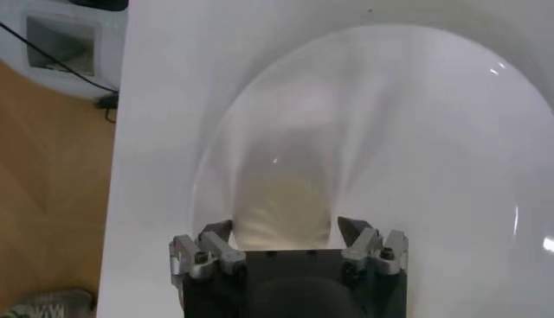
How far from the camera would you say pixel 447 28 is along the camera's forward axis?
0.247 metres

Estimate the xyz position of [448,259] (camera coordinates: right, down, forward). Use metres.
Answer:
(0.155, 0.087, 0.257)

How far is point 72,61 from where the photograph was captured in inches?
32.90

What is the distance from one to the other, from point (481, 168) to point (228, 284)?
0.776 ft

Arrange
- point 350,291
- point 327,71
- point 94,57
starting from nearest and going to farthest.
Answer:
point 350,291
point 327,71
point 94,57

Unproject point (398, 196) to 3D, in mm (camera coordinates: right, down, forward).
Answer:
(106, 29, 252)

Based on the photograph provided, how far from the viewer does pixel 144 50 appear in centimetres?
23.8

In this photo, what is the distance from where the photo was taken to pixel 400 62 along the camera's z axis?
0.231m

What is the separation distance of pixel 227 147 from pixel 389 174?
142mm

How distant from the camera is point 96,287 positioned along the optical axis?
102.9cm

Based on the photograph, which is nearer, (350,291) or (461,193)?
(350,291)

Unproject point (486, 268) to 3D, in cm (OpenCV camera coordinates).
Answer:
(18.8, 9.4, 25.5)

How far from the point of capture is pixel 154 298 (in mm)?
251

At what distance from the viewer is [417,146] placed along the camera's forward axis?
0.248 m

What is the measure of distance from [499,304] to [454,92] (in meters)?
0.195

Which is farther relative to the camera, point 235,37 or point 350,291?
point 235,37

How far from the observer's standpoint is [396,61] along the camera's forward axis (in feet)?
0.756

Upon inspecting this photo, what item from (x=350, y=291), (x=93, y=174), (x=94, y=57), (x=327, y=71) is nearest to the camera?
(x=350, y=291)

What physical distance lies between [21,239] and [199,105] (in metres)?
1.180

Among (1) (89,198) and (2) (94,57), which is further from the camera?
(1) (89,198)

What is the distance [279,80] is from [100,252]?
43.01 inches

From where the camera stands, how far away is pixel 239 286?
0.461 ft

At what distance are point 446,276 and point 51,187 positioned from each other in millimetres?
1200
